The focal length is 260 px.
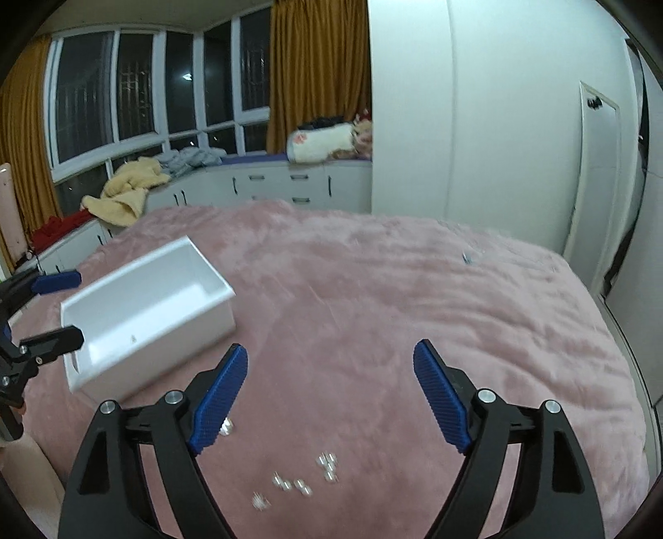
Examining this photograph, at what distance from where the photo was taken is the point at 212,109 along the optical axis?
2.180 metres

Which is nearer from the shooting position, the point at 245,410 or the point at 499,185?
the point at 245,410

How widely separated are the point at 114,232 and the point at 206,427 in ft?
5.640

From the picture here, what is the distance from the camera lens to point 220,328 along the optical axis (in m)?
0.367

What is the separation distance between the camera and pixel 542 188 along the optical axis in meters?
0.947

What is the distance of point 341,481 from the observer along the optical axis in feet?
0.697

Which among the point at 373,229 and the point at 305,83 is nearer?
the point at 373,229

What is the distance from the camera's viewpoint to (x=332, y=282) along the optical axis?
0.508m

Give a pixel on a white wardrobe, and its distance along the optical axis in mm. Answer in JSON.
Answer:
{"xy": [456, 104], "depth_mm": 878}

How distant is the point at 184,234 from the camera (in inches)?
27.40

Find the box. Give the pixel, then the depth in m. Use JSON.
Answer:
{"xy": [153, 307], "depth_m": 0.402}

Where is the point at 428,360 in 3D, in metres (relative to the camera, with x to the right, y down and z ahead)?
(0.039, 0.034, 0.094)

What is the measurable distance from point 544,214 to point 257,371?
152.1cm

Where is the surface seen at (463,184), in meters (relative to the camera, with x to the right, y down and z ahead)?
(0.652, -0.452, 1.086)

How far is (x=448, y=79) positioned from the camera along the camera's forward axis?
0.812m

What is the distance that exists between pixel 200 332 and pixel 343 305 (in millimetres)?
247

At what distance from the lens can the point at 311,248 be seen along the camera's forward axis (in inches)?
23.60

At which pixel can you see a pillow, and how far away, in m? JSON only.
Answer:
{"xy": [323, 143], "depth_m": 1.445}

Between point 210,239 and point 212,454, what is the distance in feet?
1.608

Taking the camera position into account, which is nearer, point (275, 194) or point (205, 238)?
point (205, 238)
